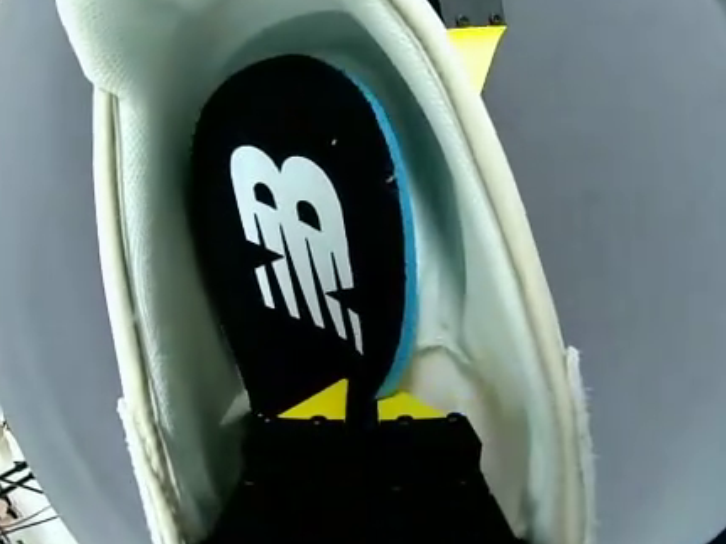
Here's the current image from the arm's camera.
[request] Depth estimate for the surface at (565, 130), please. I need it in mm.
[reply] It's roughly 119 mm from the lens.
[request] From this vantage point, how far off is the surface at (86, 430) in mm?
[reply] I'd say 162 mm.
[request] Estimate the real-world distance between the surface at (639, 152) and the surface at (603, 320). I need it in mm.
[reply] Looks like 77 mm.
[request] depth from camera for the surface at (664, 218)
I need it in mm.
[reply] Around 117 mm.
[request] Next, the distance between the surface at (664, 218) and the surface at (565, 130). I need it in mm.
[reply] Roughly 65 mm.
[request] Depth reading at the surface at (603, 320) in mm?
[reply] 125 mm.
